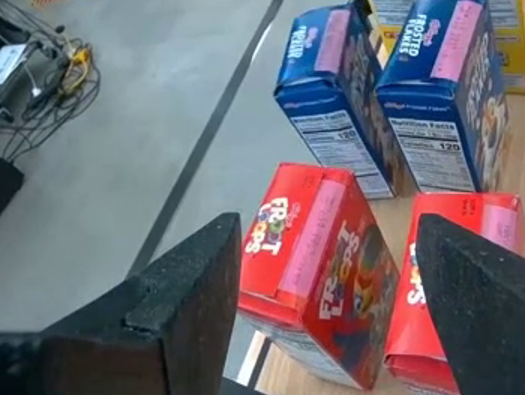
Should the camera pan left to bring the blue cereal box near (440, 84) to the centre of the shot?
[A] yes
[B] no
B

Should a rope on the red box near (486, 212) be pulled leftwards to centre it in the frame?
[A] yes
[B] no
A

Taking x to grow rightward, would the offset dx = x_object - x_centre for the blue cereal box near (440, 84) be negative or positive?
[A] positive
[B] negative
A

